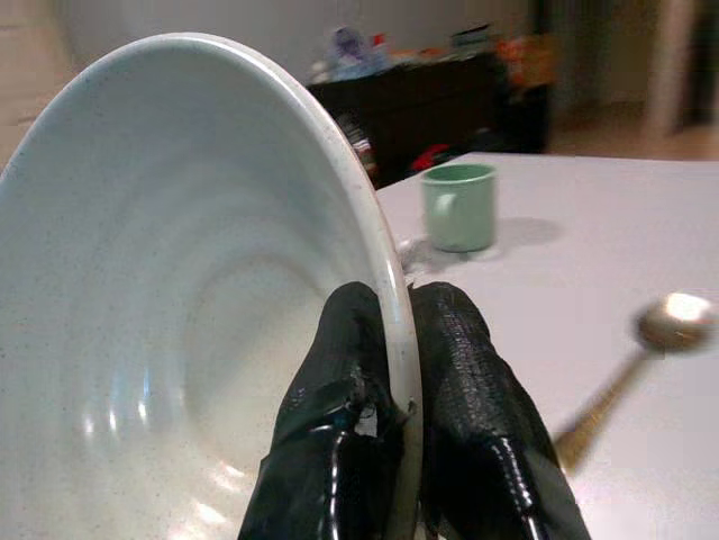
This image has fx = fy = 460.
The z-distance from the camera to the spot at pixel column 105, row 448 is 0.149 metres.
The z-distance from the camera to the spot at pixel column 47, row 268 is 0.146 metres.
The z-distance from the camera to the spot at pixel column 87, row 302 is 0.152 metres.
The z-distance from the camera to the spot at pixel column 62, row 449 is 0.148 metres.
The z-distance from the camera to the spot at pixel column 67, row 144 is 0.129 metres.
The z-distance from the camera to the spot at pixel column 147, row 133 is 0.125 metres.
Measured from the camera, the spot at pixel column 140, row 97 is 0.116 metres away.
